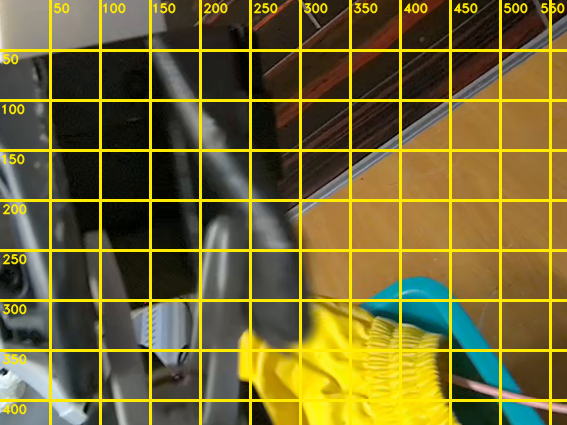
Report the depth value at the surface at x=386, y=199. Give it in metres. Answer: 0.653
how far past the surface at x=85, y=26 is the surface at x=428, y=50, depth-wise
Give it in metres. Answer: 0.601
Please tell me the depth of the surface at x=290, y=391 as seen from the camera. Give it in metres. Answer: 0.385
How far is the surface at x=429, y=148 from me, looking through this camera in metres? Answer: 0.666
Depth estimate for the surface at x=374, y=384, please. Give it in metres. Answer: 0.362
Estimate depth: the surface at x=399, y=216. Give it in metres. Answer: 0.624
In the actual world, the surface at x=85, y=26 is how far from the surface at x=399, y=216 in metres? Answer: 0.536
